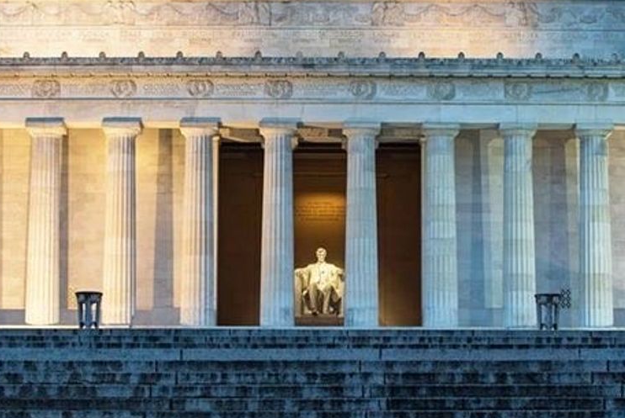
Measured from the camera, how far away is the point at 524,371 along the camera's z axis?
18594 millimetres

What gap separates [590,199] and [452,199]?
498 cm

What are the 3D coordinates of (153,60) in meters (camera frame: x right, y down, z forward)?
(-5.66, -5.28, 44.92)

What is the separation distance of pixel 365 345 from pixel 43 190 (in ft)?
74.7

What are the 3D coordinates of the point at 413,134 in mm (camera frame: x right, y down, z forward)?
(3817, -2819, 47326)

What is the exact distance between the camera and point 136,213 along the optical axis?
4812 centimetres

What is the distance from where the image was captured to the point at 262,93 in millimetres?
45301

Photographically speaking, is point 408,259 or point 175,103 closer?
point 175,103

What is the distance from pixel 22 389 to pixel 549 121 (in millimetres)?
31011

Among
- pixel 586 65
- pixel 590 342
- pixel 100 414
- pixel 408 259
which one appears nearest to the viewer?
pixel 100 414

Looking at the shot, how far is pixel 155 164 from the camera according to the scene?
48.8 meters

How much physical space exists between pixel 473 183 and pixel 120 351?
92.2 ft

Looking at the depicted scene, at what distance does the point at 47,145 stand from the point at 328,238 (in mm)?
14259

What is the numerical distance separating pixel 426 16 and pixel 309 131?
639 cm

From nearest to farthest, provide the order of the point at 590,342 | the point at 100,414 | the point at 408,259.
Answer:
the point at 100,414 → the point at 590,342 → the point at 408,259

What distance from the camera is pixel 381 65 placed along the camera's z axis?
4506 cm

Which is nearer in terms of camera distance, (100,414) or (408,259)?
(100,414)

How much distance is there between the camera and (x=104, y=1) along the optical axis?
49.2 metres

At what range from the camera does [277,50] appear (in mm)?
48396

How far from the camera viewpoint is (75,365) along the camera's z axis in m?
19.5

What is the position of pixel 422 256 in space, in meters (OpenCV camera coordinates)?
(4.07, 1.78, 46.47)

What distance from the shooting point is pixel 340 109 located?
45.4 meters
